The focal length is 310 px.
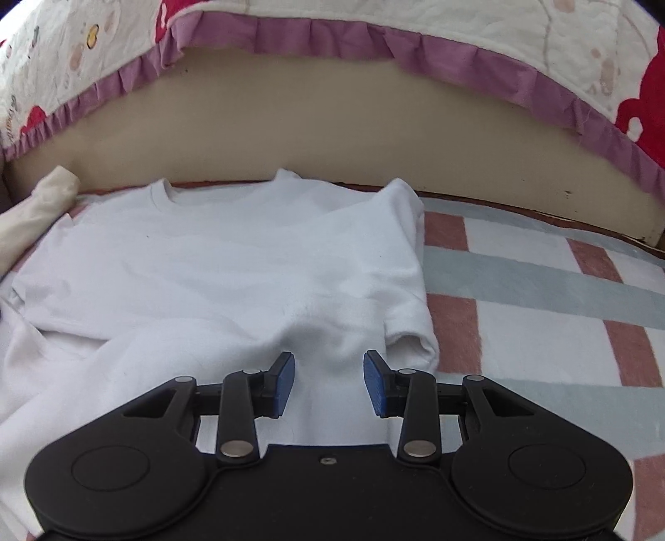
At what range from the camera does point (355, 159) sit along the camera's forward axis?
1.181 feet

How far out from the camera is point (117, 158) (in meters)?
0.431

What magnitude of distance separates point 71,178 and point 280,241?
1.670 feet

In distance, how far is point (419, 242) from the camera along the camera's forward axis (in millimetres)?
282

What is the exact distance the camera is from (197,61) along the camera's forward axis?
29.7 cm

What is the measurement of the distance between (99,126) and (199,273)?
16.30 inches

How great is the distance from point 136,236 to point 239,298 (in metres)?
0.205

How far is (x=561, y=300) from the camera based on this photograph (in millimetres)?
224

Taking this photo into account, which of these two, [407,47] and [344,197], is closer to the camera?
[407,47]

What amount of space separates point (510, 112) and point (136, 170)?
0.564m

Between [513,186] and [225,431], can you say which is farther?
[513,186]

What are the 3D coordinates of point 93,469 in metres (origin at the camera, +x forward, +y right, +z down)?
(0.041, -0.046, 0.035)

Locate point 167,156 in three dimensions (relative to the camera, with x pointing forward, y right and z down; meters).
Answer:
(0.412, -0.250, -0.210)

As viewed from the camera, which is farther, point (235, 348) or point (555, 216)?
point (555, 216)

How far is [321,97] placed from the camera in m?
0.312

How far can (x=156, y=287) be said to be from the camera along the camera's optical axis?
260 mm

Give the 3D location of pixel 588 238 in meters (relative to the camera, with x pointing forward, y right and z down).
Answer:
(0.291, 0.333, -0.067)

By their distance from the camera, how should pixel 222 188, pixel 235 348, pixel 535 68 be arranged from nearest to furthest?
1. pixel 235 348
2. pixel 535 68
3. pixel 222 188

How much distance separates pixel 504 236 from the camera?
29.3cm

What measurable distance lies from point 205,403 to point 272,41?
34.3cm

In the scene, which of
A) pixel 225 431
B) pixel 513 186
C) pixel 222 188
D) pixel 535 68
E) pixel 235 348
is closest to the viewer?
pixel 225 431

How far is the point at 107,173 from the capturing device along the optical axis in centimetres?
45.9

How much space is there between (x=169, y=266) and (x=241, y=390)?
242 mm
